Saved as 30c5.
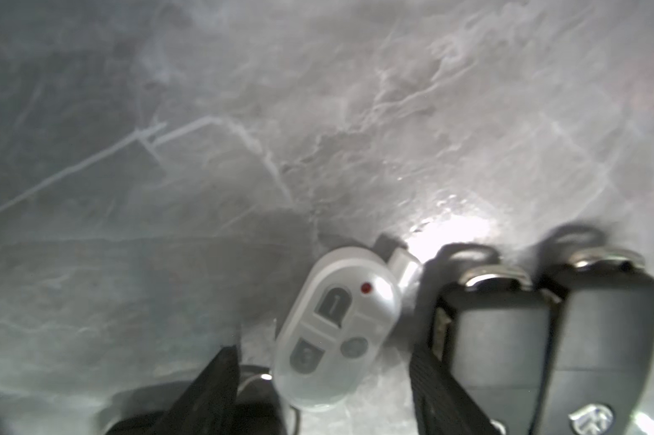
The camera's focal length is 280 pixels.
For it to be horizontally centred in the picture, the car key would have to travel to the left.
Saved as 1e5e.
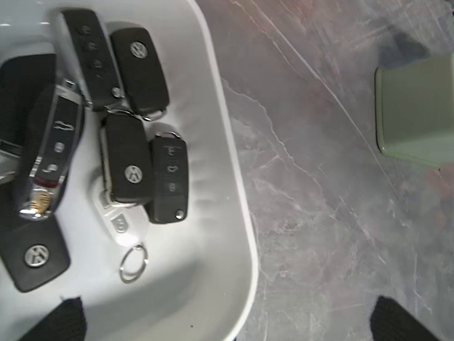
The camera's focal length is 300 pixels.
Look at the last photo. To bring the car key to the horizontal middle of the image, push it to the right.
